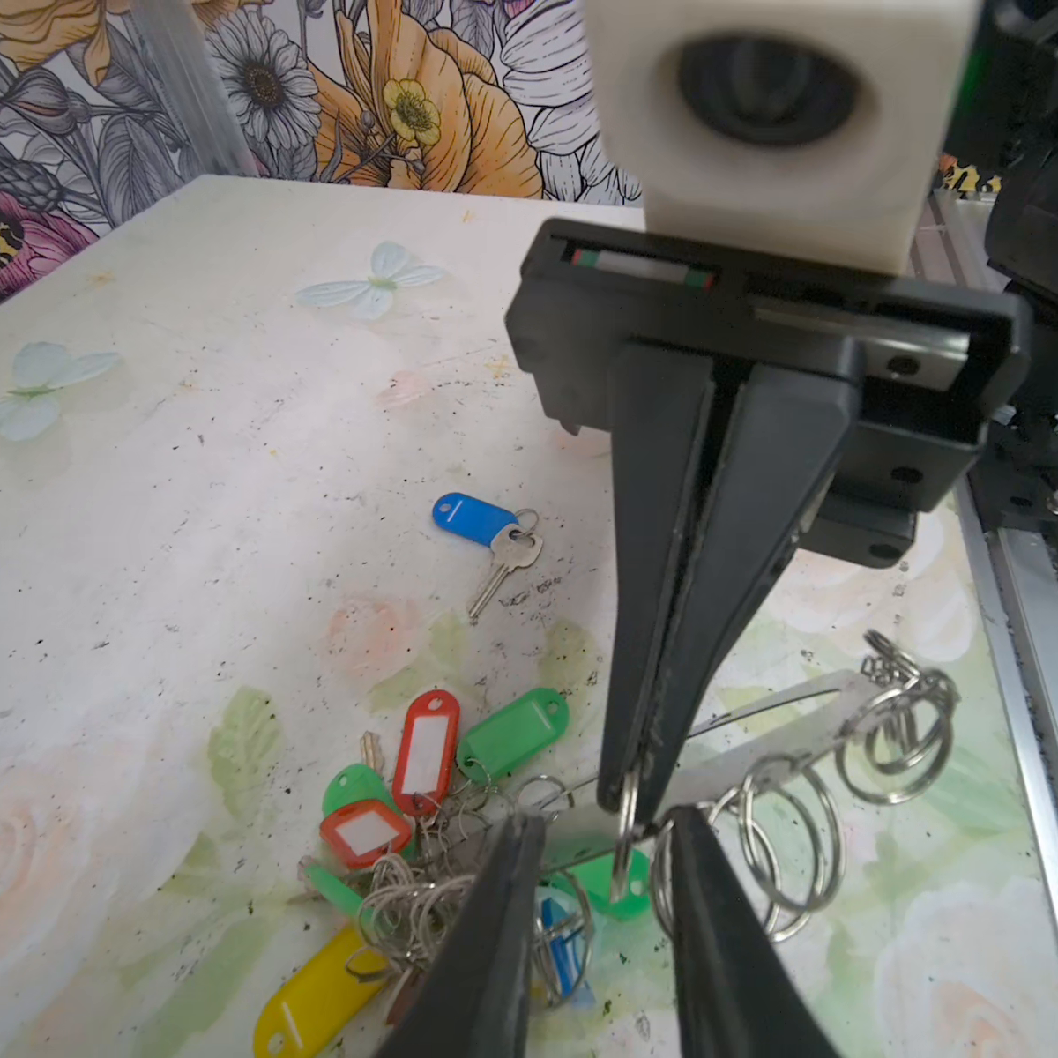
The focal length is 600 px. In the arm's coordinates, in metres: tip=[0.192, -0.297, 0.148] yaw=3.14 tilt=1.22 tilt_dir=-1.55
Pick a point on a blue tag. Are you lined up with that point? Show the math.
Blue tag: pixel (473, 518)
Going straight down, the gripper lands at: (621, 981)
Offset right in the image: about -0.074 m
Offset up in the image: about 0.188 m
Image right, in the arm's axes = (cos(yaw), sin(yaw)) = (cos(3.14), sin(3.14)) = (-1.000, 0.002)
Image up, in the arm's axes = (-sin(yaw), cos(yaw)) = (-0.002, -1.000)
Move = offset right * image right + offset up * image up = -0.074 * (-1.000, 0.002) + 0.188 * (-0.002, -1.000) = (0.074, -0.188) m
Target = tip + move = (0.192, -0.297) + (0.074, -0.188) = (0.266, -0.485) m
Distance to move = sqrt(0.074^2 + (-0.188)^2) = 0.202 m
Lined up (within 0.02 m)? 0.202 >= 0.02, so no
